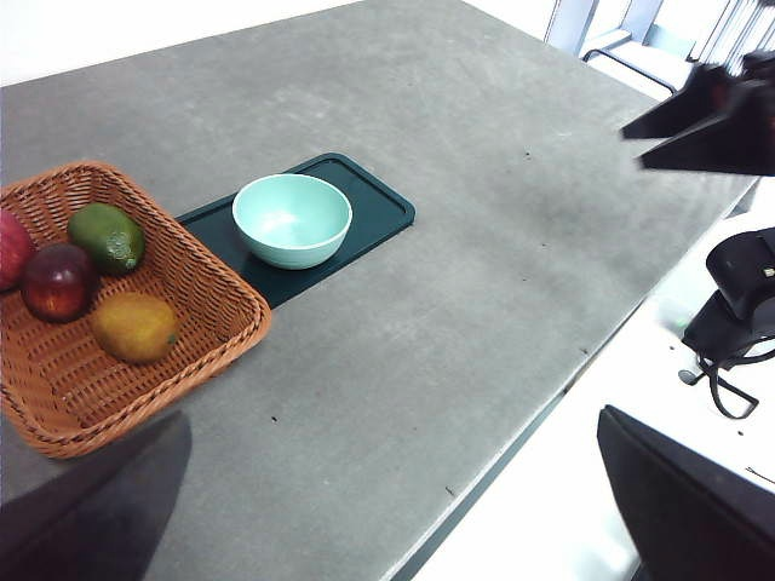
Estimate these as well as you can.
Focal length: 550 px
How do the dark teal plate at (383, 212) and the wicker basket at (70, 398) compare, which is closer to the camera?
wicker basket
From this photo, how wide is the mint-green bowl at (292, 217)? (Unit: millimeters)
120
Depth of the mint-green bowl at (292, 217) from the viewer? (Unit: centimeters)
62.7
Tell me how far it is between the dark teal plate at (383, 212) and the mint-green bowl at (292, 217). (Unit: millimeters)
112
